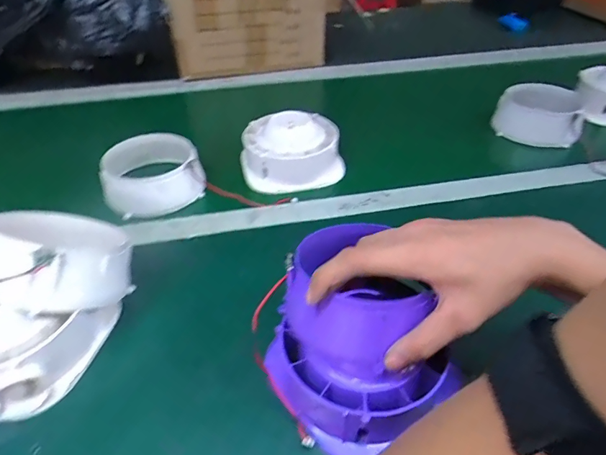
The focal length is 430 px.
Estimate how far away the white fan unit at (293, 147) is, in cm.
60.2
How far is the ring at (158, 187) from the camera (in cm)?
56.3
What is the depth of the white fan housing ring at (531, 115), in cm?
68.1
